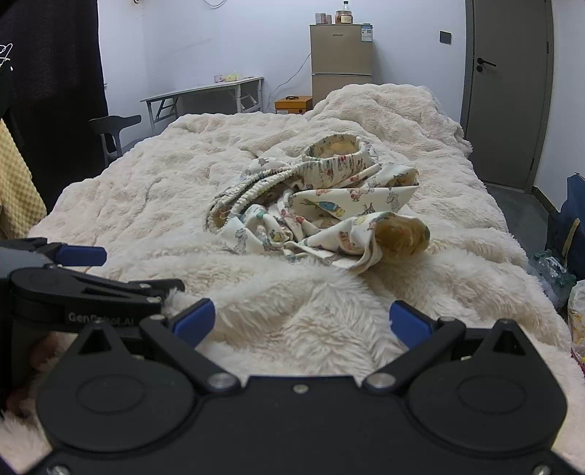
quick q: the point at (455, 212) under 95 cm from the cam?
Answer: Yes
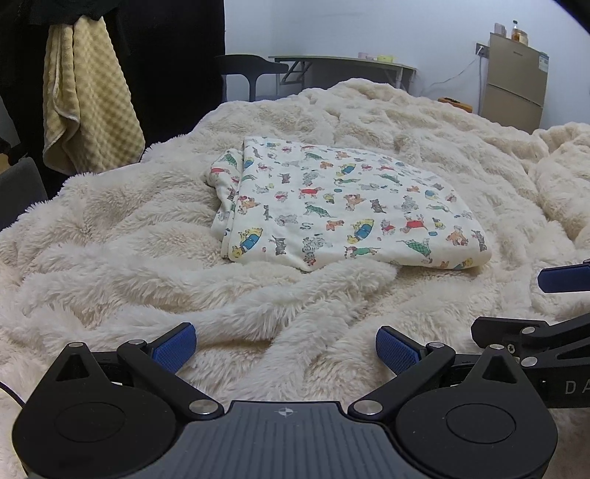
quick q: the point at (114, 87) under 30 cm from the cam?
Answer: No
